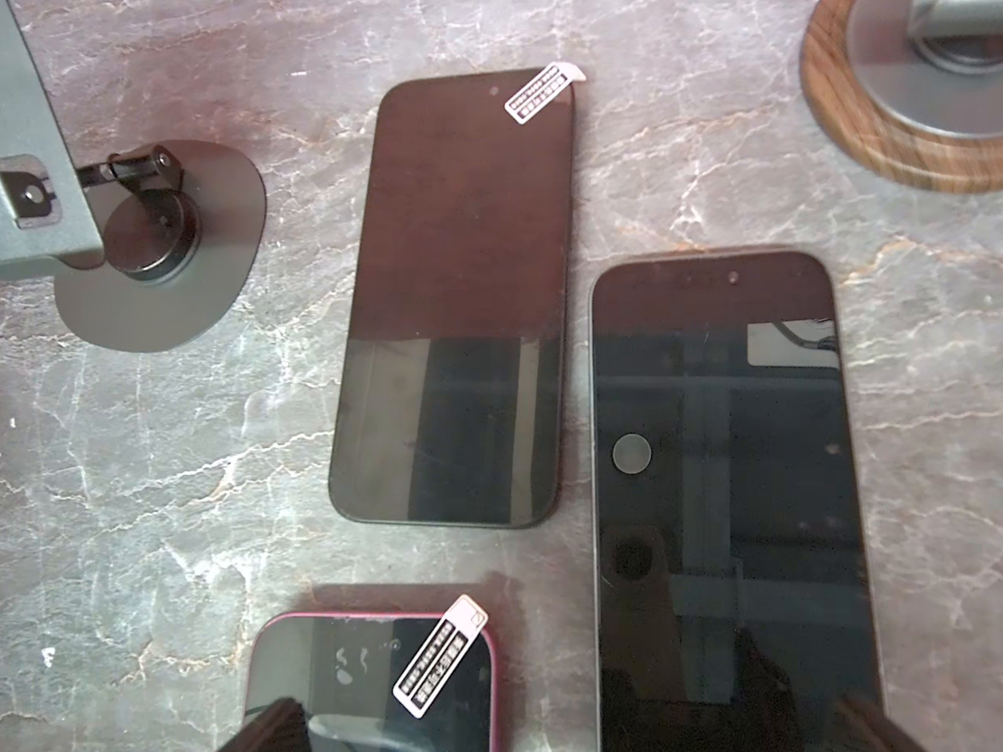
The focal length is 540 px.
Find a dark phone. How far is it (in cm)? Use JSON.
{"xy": [730, 549], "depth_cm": 14.3}
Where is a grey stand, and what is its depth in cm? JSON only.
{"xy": [1, 224], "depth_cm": 14.5}
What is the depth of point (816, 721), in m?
0.131
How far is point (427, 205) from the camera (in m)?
0.181
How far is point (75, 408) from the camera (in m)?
0.190
